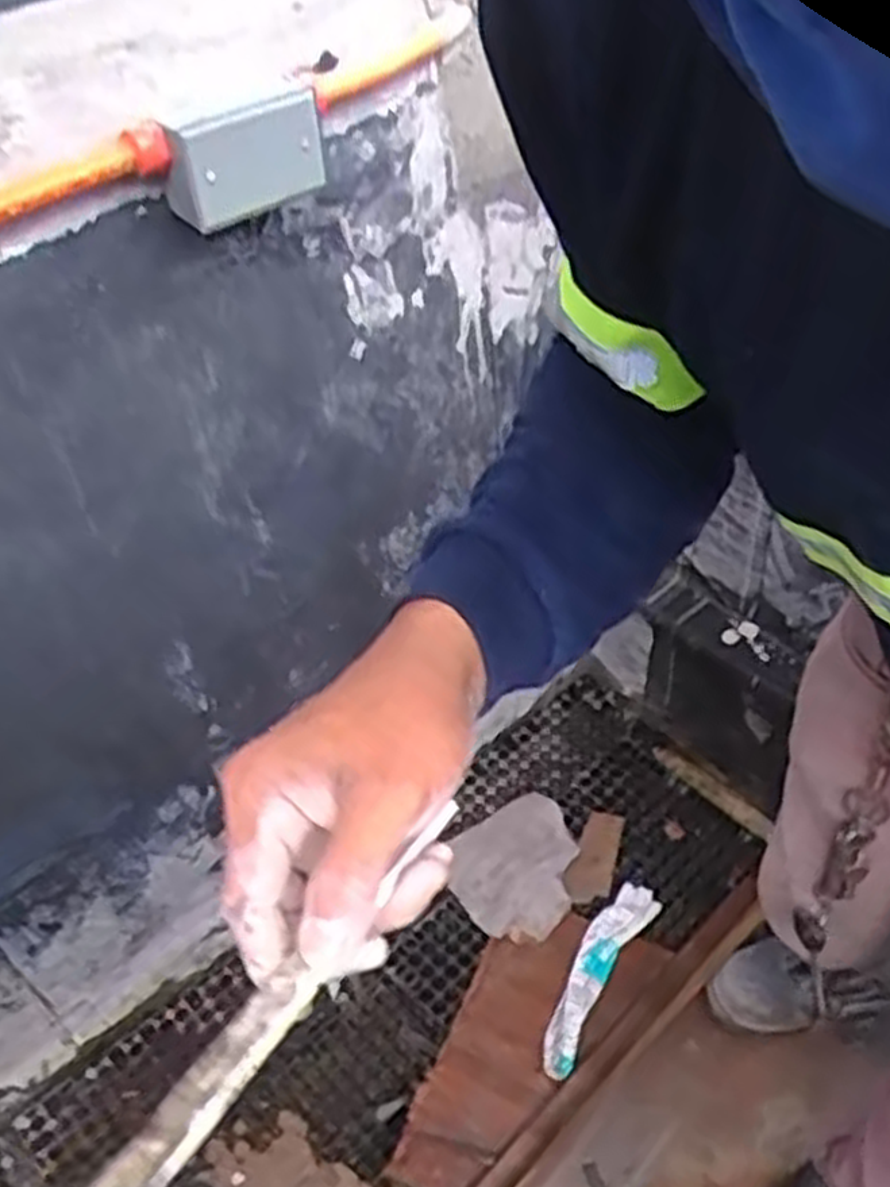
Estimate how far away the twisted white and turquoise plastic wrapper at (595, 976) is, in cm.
131.7
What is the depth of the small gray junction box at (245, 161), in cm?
80.4
